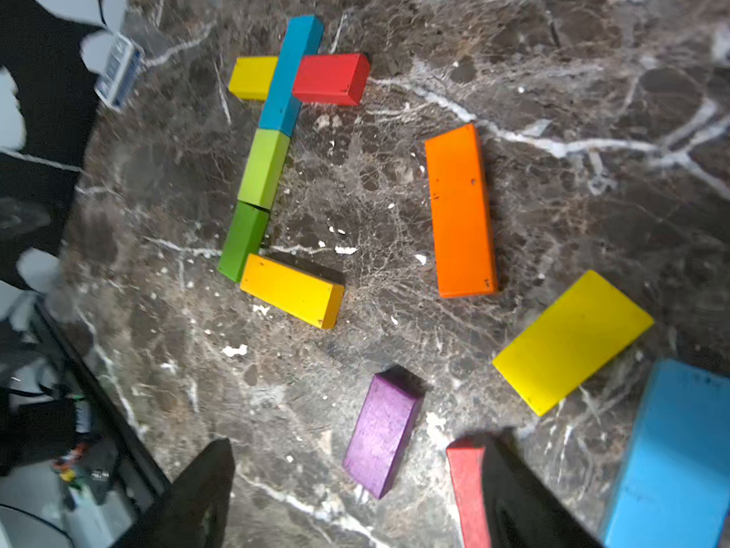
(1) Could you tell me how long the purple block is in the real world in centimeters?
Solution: 5.8 cm.
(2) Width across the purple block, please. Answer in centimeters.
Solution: 3.1 cm.
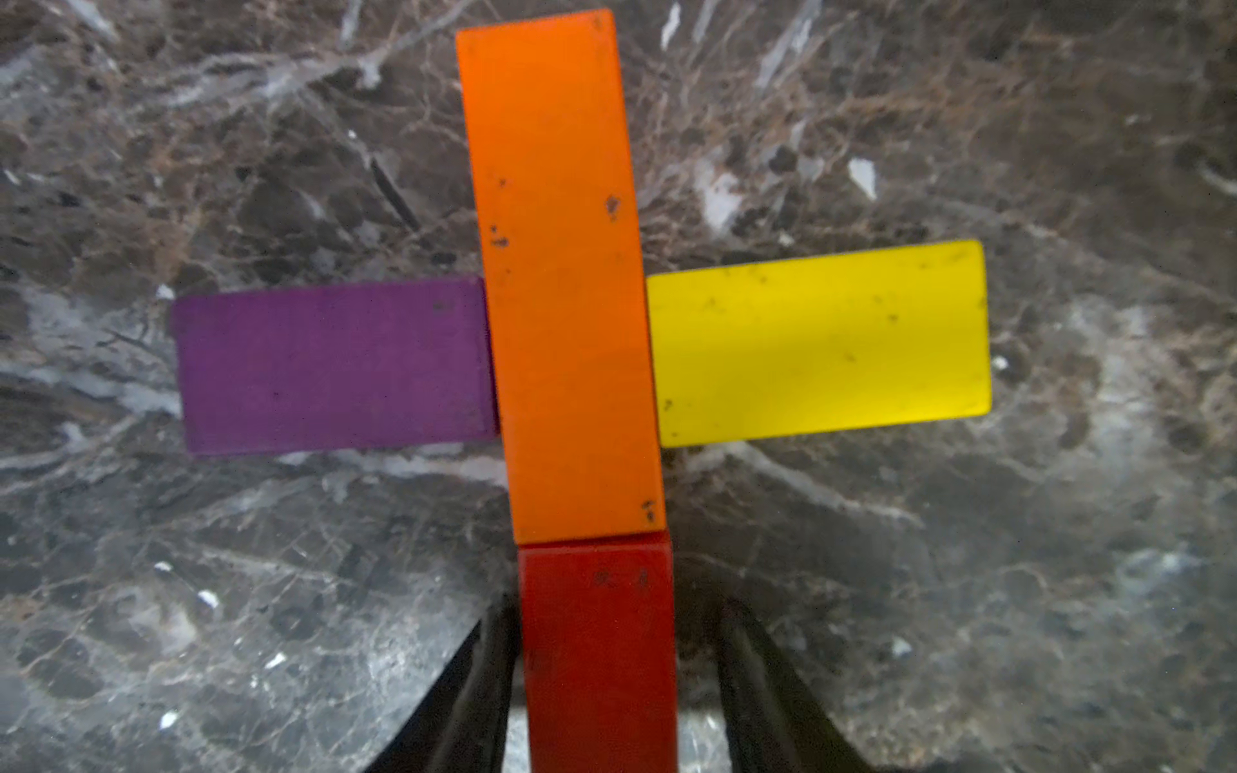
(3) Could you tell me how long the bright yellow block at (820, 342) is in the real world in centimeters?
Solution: 6.0 cm.
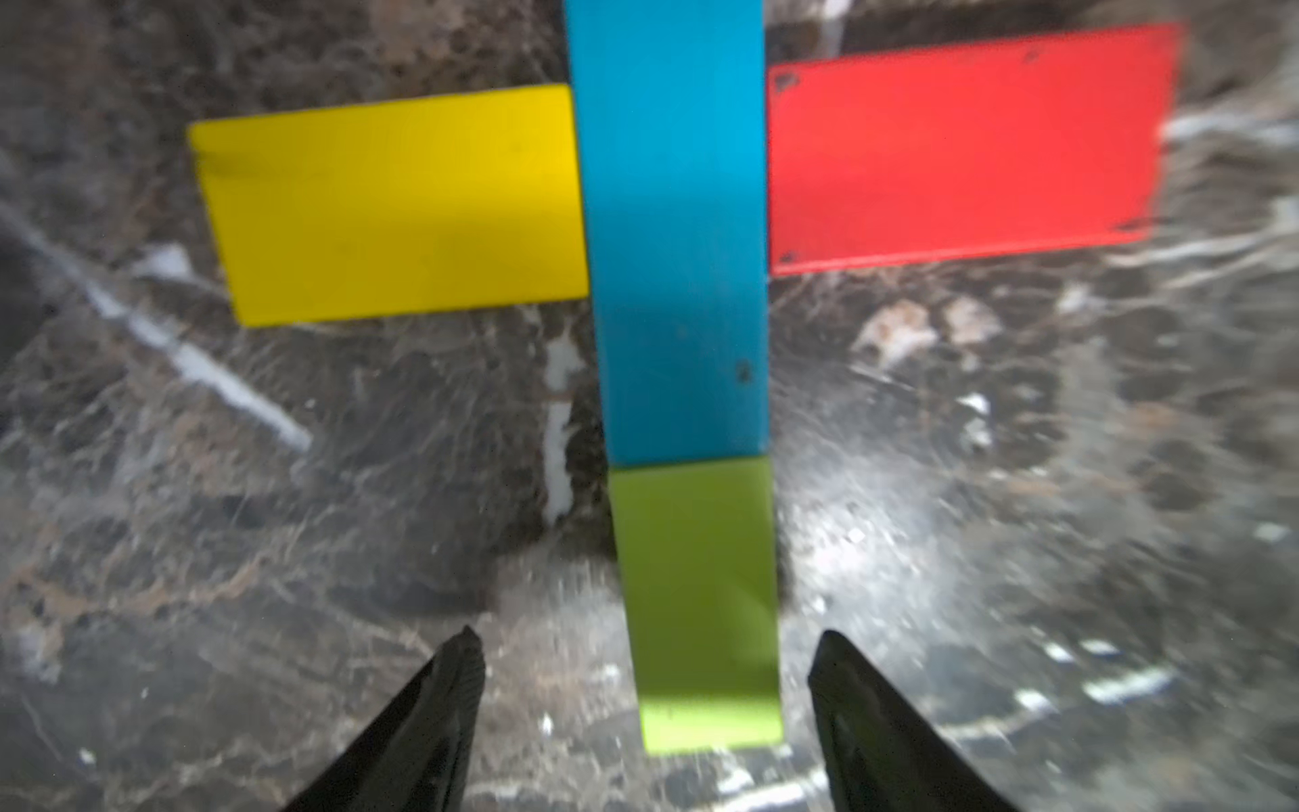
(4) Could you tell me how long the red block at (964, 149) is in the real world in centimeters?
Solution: 6.0 cm.
